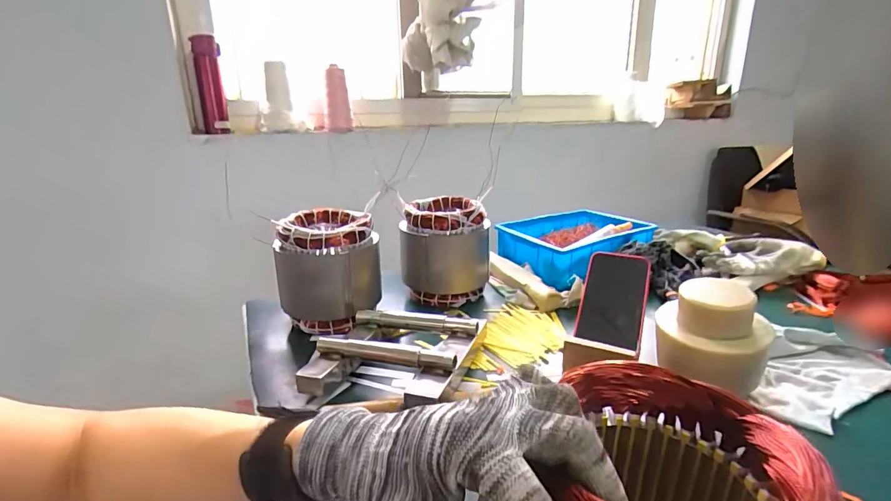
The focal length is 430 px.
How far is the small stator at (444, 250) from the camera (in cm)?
76.6
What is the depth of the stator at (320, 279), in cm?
67.7
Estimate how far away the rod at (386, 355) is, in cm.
51.4
